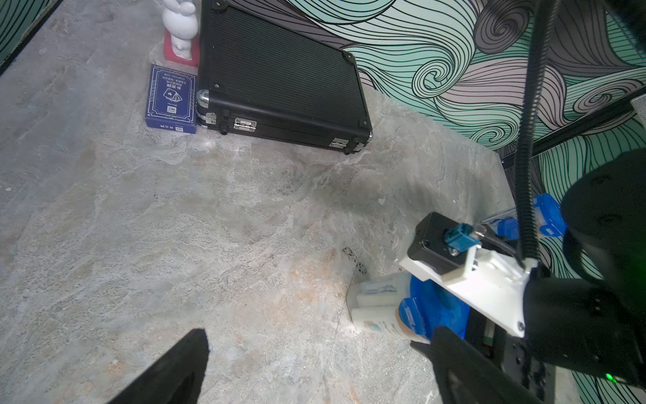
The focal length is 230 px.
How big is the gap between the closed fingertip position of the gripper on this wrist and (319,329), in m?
0.253

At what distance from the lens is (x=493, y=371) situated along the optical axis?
0.220 ft

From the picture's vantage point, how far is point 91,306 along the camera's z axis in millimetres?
234

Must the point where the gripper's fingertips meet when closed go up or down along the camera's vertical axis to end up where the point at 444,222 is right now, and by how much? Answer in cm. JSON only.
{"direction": "up", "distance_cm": 3.9}

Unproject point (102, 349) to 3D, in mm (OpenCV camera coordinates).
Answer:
(-217, 135, 226)

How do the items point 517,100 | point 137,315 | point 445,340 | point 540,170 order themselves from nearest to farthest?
point 445,340 → point 137,315 → point 517,100 → point 540,170

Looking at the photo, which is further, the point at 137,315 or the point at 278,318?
the point at 278,318

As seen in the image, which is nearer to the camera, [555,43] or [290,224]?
[290,224]

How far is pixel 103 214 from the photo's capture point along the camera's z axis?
0.264 metres

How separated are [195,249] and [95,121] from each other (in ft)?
0.668

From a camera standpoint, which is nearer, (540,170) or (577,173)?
(577,173)

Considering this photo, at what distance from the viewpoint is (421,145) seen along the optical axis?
0.589m

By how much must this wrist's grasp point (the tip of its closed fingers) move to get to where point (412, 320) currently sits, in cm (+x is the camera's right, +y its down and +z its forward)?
(9.6, 5.8, 13.6)

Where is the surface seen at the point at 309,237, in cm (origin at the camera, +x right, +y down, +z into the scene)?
(-1.5, 4.7, 36.3)

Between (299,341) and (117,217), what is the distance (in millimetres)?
268

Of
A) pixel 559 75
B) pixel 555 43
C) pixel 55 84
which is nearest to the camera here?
pixel 55 84

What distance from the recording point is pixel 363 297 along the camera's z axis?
31.7cm

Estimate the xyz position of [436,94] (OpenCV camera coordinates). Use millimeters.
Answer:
(323, -288, 620)

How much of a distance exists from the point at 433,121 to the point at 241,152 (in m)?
0.562

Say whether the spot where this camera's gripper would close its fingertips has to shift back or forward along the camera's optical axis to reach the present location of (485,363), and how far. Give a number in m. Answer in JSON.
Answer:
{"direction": "back", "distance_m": 0.025}

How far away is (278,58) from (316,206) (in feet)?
0.786

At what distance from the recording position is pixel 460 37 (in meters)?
0.505

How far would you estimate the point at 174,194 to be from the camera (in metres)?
0.303

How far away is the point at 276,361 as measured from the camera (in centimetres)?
28.6

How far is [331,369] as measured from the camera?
310 millimetres

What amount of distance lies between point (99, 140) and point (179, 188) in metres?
0.107

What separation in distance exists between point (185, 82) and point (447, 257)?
1.314 ft
